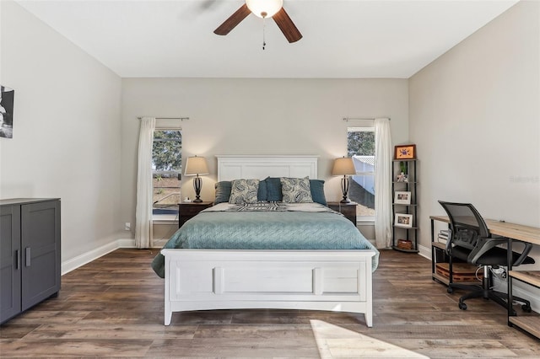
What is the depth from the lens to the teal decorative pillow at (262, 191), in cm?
389.9
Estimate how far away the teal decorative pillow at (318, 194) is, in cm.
394.1
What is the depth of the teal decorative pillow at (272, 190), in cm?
392.7
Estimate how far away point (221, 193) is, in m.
3.955
